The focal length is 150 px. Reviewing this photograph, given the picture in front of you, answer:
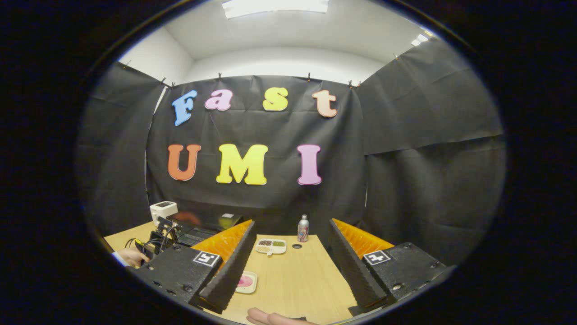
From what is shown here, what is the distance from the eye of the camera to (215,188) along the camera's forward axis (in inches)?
33.85

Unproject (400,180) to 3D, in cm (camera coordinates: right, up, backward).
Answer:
(57.3, -8.8, -58.3)

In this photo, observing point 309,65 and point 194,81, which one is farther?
point 309,65

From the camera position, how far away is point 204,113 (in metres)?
0.863

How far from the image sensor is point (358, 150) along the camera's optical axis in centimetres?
91.1

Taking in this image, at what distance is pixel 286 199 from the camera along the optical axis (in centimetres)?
89.6

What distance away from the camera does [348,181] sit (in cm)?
90.0

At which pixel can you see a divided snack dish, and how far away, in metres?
(271, 246), 0.657 metres

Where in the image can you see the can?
(303, 229)

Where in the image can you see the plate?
(245, 282)

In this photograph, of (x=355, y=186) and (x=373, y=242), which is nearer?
(x=373, y=242)

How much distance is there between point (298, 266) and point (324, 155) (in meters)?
0.732

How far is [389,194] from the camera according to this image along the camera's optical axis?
653 mm

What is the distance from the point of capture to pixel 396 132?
0.613m

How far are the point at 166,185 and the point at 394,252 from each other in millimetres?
1140

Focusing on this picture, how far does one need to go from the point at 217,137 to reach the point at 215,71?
742mm

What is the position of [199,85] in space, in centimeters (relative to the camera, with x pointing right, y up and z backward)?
(-72.5, 72.9, -81.7)

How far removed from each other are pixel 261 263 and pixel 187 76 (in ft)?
5.416

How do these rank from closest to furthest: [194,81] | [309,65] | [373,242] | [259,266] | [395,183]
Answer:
[373,242], [259,266], [395,183], [194,81], [309,65]

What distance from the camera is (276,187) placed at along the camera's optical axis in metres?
0.897
